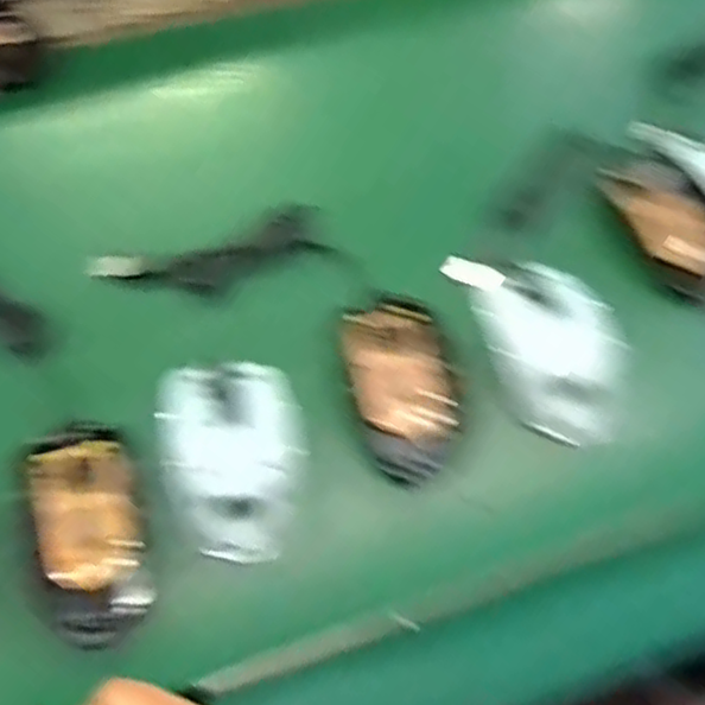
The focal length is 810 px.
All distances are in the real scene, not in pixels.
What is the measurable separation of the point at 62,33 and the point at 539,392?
389mm

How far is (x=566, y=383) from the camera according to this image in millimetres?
466

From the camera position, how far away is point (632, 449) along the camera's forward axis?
19.48 inches

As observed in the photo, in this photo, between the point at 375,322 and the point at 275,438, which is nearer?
the point at 275,438

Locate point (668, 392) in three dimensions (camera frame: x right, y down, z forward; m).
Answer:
(0.180, 0.019, 0.512)

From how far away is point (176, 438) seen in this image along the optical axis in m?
0.42

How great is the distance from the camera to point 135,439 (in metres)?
0.42

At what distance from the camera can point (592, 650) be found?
0.43 metres

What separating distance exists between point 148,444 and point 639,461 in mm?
272

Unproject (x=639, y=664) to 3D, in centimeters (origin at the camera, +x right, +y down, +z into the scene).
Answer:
(13.4, 14.7, 43.9)

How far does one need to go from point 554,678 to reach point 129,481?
0.23 m

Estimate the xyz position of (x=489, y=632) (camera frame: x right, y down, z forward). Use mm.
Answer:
(63, 134, 433)

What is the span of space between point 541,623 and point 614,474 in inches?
3.82

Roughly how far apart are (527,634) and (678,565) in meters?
0.09

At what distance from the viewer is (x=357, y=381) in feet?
1.53

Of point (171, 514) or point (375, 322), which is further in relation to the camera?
point (375, 322)

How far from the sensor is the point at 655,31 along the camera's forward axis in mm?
611

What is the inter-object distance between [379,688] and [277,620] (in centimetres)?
5.8

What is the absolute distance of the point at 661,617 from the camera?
1.457 ft

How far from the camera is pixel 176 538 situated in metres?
0.40
